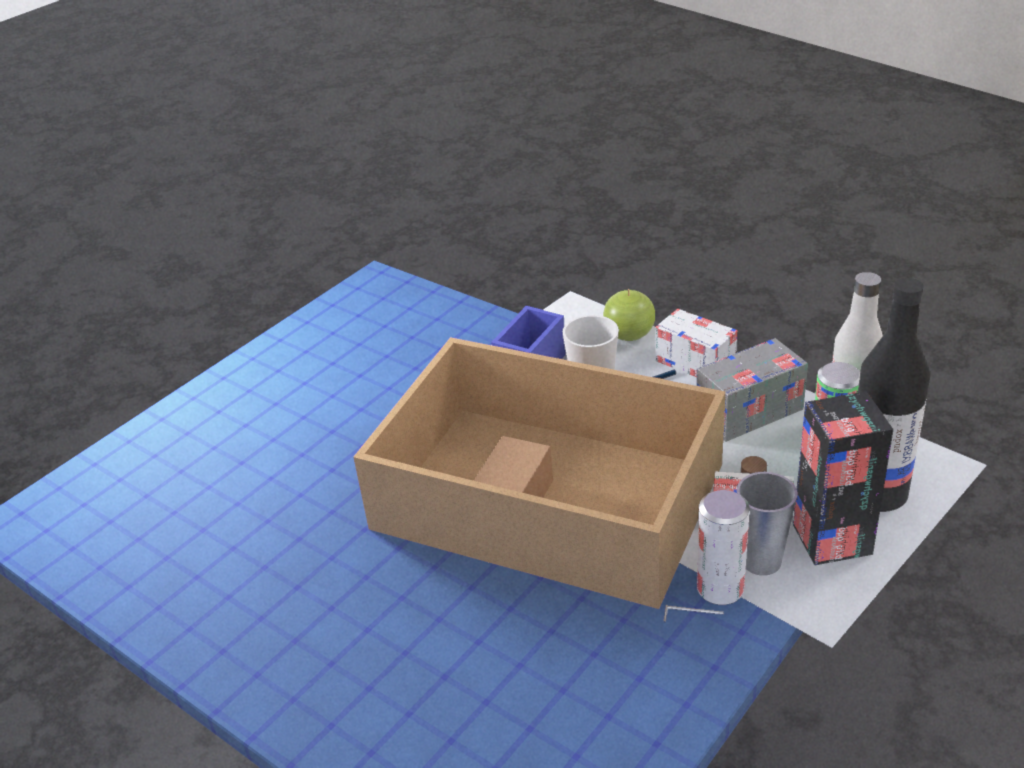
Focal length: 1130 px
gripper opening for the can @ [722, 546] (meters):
0.05
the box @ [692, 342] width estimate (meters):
0.11
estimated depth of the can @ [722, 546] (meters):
1.22
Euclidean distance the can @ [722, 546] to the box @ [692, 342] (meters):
0.44
